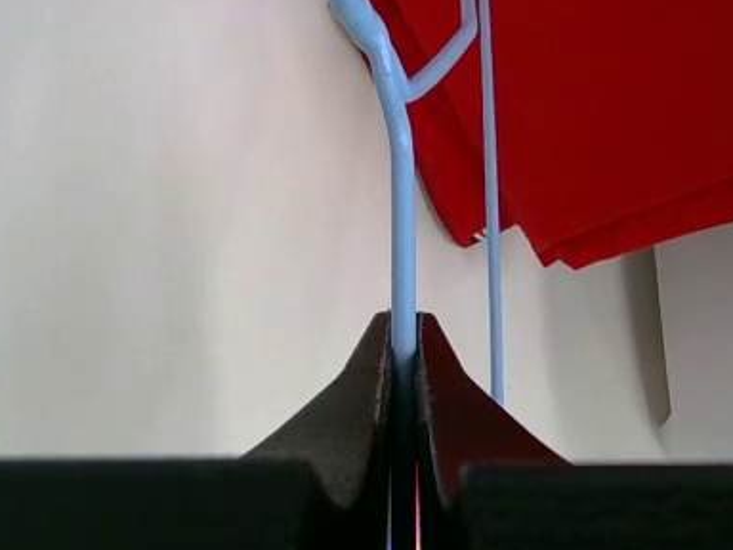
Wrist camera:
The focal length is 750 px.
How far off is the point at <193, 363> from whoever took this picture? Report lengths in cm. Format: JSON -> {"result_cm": 39.6}
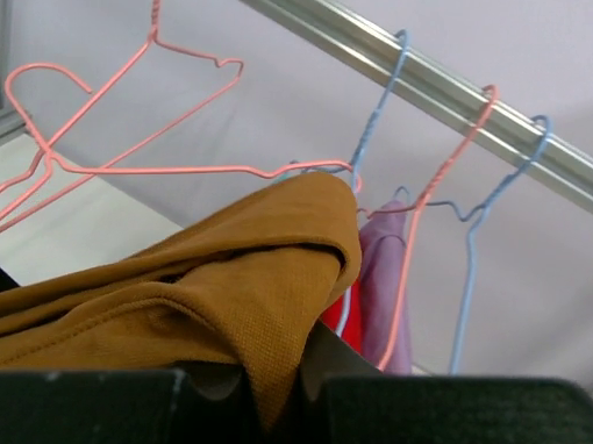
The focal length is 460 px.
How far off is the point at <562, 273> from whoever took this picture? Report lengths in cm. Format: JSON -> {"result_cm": 71.5}
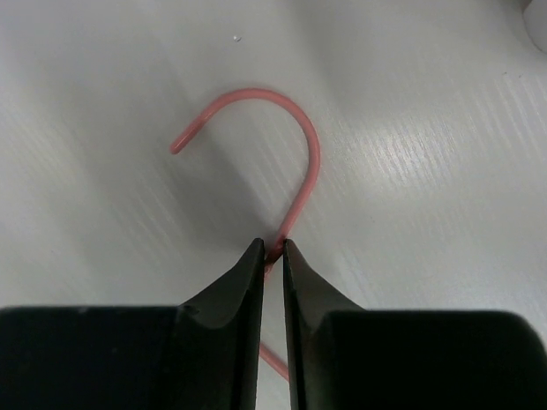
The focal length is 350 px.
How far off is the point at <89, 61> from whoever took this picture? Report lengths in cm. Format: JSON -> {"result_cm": 13.7}
